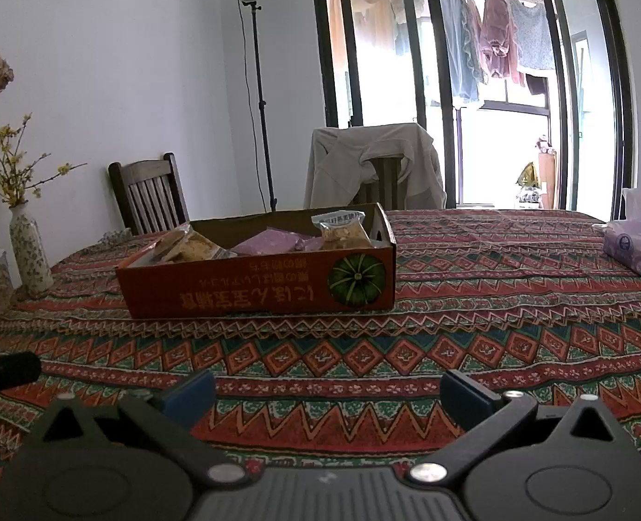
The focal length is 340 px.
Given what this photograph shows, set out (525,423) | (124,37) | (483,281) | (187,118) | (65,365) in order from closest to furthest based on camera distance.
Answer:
(525,423) → (65,365) → (483,281) → (124,37) → (187,118)

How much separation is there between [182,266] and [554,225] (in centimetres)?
71.4

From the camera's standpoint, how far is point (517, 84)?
282.1 cm

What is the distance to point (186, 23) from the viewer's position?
53.96 inches

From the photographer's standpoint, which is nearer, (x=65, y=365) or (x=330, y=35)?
(x=65, y=365)

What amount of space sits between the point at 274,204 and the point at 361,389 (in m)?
1.804

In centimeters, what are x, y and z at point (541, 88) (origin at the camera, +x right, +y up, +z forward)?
(240.7, 198.0, 290.3)

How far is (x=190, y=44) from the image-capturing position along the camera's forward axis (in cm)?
144.2

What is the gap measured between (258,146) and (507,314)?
6.172ft

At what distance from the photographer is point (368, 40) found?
2.128 meters

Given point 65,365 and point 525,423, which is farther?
point 65,365

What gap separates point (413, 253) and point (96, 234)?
0.920 meters

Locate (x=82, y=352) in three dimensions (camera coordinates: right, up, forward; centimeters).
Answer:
(-28.4, -10.2, 32.7)

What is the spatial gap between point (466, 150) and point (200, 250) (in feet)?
11.738

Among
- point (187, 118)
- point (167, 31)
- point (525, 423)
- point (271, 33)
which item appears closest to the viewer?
point (525, 423)

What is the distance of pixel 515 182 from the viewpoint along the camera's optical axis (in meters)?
3.441

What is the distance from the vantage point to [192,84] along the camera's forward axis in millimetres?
1518

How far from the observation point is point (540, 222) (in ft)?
2.123

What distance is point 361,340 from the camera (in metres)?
0.311

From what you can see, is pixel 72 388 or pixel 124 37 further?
pixel 124 37

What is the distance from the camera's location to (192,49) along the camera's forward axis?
1.475m

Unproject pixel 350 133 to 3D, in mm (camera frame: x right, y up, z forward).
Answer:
(116, 504, 1293)

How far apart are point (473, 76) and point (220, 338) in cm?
275.3
